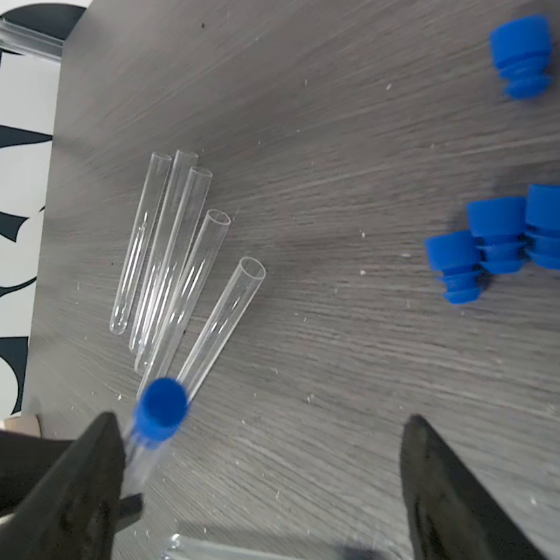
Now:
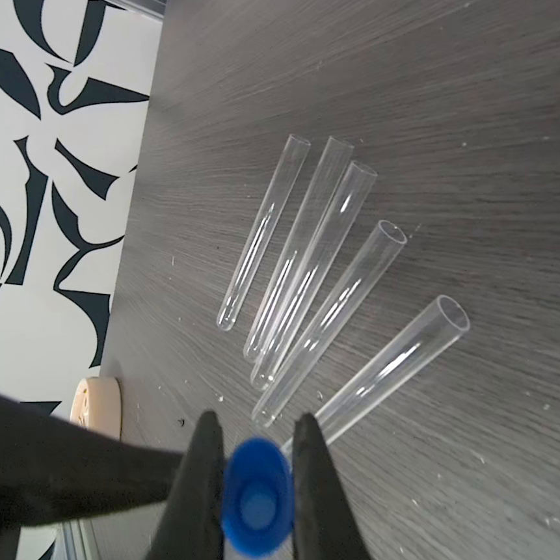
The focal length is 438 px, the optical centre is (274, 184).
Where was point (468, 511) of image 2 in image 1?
[270, 413]
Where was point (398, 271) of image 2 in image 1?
[227, 248]
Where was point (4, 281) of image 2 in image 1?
out of view
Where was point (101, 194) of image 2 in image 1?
[11, 236]
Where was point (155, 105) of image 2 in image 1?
[57, 143]
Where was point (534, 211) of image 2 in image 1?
[296, 182]
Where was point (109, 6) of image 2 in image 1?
[5, 53]
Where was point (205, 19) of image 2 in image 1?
[95, 58]
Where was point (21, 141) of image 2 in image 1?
out of view
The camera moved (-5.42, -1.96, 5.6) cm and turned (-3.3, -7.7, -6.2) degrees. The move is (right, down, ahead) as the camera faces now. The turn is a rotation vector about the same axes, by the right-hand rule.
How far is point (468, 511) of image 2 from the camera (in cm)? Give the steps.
Same point in image 1: (270, 413)
Lens distortion: small, but non-square pixels can throw off triangulation
Depth ≈ 15.8 cm
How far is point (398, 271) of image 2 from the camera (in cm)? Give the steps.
Same point in image 1: (227, 248)
Lens distortion: small, but non-square pixels can throw off triangulation
Depth ≈ 20.6 cm
